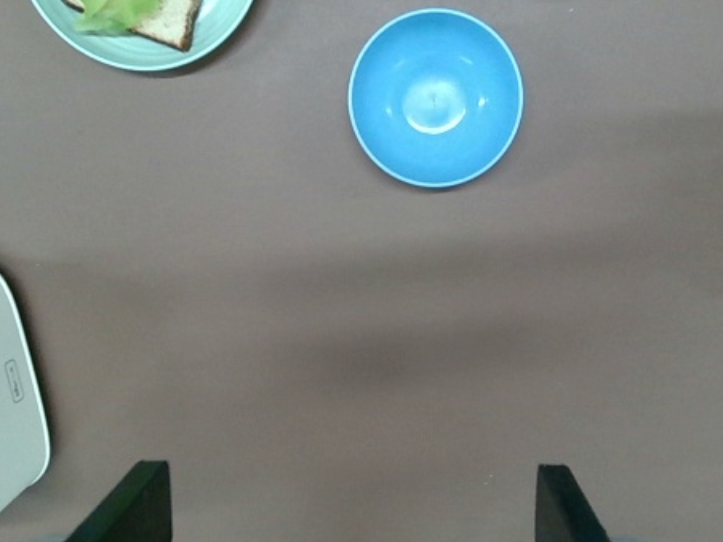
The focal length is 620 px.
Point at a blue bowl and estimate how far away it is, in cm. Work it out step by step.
Pixel: (434, 88)
Endpoints: (373, 160), (497, 35)
Size in the image = √((497 − 373)² + (160 − 35)²) = 176 px
Actual size ≈ 13.4 cm
Depth = focal length × actual size / size in the image = 620 × 13.4 / 176 = 47.2 cm
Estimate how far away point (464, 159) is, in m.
0.51
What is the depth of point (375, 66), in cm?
48.7
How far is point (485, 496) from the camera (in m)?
0.59
